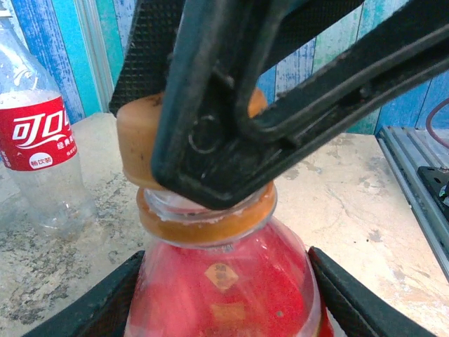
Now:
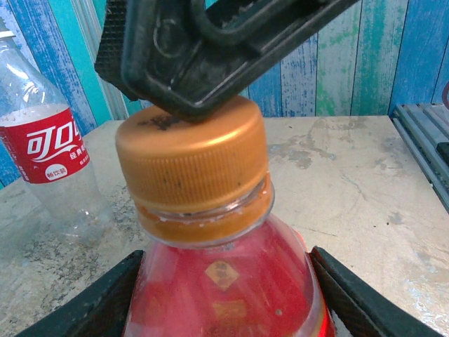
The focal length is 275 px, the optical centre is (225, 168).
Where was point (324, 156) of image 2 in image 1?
[311, 169]
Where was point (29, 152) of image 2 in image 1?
[15, 137]
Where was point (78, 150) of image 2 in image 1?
[66, 140]
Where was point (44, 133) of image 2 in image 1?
[32, 120]
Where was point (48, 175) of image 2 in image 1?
[31, 163]
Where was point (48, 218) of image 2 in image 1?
[25, 207]
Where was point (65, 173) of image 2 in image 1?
[50, 163]
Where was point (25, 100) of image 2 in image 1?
[16, 84]
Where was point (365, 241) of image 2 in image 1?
[344, 255]
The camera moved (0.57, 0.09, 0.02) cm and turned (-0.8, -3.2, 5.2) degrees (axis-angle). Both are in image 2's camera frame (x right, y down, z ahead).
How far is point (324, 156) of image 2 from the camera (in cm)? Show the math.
In image 1: (311, 169)
Lens distortion: small
Corrected for the turn = (311, 169) rotated by (0.8, 3.2, -5.2) degrees = (328, 156)
Disparity in x = 328 − 324 = 4 px, too small to triangulate
Depth by eye ≈ 46.4 cm
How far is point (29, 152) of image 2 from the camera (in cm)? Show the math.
In image 1: (15, 137)
Lens distortion: small
Corrected for the turn = (15, 137) rotated by (0.8, 3.2, -5.2) degrees = (36, 152)
Disparity in x = 36 − 29 = 7 px, too small to triangulate
Depth by eye ≈ 26.3 cm
